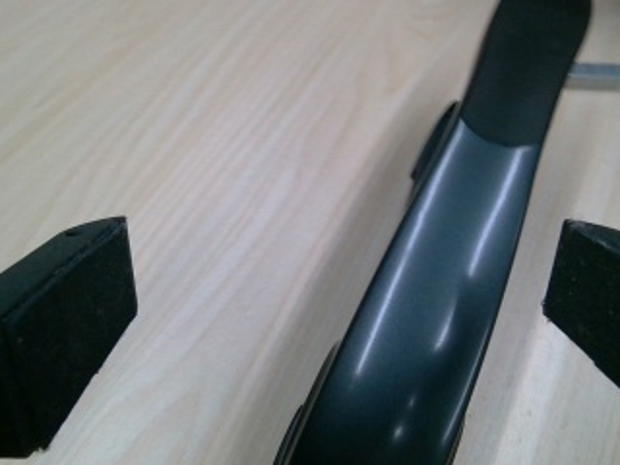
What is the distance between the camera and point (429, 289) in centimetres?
11.9

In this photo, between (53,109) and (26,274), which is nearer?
(26,274)

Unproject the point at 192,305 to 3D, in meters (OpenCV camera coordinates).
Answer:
(-0.056, 0.035, 0.200)

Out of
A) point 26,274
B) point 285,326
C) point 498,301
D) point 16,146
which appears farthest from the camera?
point 16,146

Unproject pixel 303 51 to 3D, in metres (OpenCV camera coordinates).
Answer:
(-0.004, -0.121, 0.281)

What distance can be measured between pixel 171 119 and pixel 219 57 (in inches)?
2.33

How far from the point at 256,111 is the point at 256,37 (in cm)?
6.8

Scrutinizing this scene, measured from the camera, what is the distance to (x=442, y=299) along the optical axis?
0.118 meters

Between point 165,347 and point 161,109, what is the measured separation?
0.486 feet

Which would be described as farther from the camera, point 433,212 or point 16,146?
point 16,146

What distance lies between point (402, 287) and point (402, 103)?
0.169 meters

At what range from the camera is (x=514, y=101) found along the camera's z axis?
13.4cm

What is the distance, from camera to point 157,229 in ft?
0.721

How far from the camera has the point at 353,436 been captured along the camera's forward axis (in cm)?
11.3

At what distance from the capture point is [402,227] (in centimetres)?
12.8

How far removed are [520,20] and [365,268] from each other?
12.0 cm

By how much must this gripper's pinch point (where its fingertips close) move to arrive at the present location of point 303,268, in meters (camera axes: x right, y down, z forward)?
(-0.014, 0.016, 0.096)

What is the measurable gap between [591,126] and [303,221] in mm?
180

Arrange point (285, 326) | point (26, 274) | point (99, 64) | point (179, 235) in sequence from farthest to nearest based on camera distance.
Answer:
1. point (99, 64)
2. point (179, 235)
3. point (285, 326)
4. point (26, 274)

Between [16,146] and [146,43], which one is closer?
[16,146]

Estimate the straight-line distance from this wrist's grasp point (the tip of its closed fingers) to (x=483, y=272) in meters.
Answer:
0.041

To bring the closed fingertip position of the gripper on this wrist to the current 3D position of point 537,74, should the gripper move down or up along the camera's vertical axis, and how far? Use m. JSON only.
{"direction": "up", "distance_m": 0.054}

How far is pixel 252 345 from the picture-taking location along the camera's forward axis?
7.50 inches

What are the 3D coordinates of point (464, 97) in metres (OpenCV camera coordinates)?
(0.051, -0.045, 0.140)

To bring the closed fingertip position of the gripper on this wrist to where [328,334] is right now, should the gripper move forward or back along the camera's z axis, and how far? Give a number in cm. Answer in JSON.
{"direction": "forward", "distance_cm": 8.1}

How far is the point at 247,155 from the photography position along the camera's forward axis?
0.791 ft

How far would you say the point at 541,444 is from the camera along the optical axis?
0.169 meters
